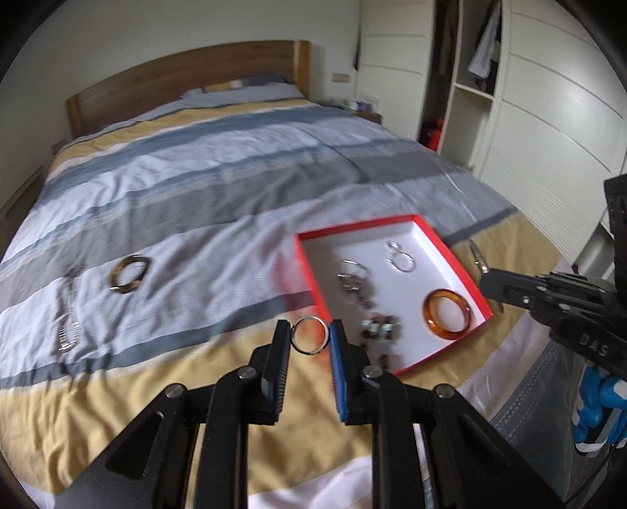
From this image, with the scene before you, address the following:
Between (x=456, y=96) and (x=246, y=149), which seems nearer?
(x=246, y=149)

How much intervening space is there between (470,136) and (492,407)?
187.5 cm

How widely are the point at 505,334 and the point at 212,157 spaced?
76.9 cm

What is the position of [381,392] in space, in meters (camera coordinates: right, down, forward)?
(0.023, 0.042, 0.068)

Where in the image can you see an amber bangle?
(449, 315)

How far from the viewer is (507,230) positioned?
404 mm

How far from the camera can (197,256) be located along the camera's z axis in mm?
330

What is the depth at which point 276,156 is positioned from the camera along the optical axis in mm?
579

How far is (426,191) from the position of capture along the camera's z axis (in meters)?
0.48

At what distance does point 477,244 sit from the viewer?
366mm

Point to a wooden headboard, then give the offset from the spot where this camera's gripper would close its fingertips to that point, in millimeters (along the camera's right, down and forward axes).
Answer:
(188,74), offset (-821, -1308, 959)

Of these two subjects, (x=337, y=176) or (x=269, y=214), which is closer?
(x=269, y=214)

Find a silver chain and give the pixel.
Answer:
(69, 329)

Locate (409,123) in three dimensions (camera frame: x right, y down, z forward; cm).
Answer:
(70.3, -99.8, 140.0)

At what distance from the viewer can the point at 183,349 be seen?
229mm

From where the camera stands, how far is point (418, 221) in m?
0.36

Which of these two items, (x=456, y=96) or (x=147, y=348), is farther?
(x=456, y=96)

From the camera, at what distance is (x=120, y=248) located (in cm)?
33.0

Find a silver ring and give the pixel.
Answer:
(310, 336)

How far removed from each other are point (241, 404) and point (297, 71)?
78.43 inches

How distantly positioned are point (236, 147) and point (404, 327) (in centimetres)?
66.2

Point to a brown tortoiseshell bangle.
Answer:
[129,274]

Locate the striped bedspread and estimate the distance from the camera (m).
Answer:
(235, 176), 0.499 m
